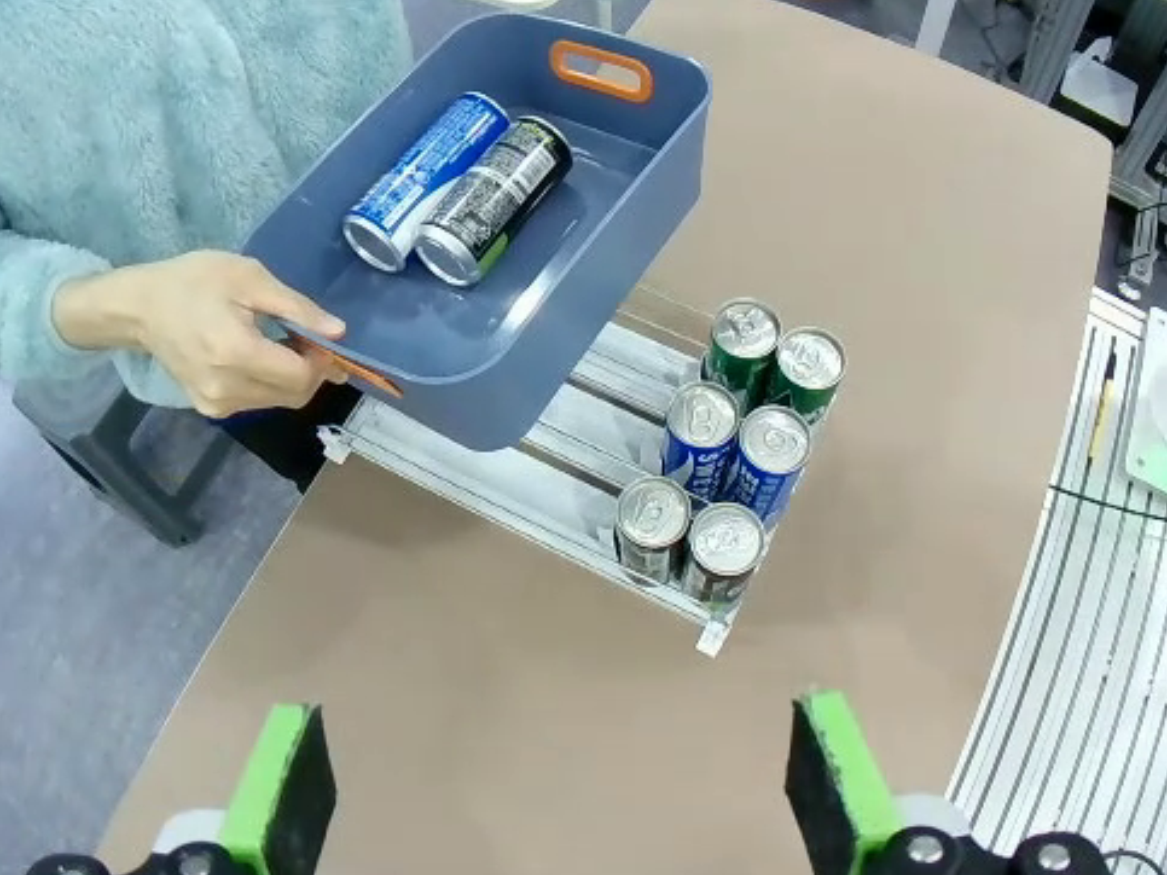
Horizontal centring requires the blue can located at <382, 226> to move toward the right.
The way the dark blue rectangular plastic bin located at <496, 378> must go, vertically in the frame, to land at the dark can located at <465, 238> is up.
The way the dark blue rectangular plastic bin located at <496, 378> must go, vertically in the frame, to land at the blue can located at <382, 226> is up.
